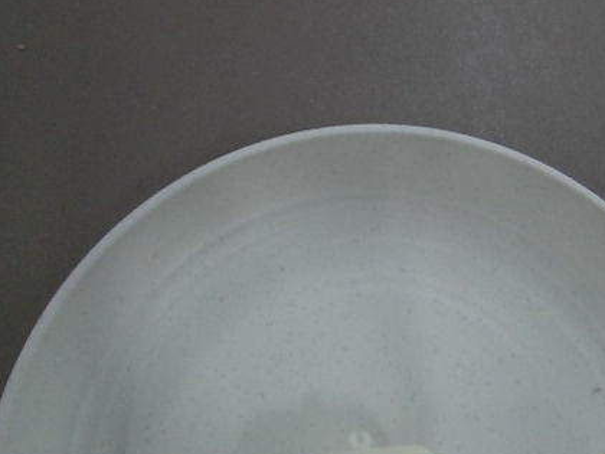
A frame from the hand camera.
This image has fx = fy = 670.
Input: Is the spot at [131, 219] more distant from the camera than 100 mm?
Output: Yes
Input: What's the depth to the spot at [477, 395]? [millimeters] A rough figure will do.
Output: 192
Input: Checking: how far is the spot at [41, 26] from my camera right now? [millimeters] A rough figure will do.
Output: 235
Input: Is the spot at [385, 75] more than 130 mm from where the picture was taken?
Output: Yes
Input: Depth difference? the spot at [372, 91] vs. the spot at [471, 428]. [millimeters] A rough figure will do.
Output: 45
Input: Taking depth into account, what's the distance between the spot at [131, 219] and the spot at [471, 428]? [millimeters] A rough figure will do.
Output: 112
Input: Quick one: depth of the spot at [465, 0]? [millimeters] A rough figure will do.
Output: 251
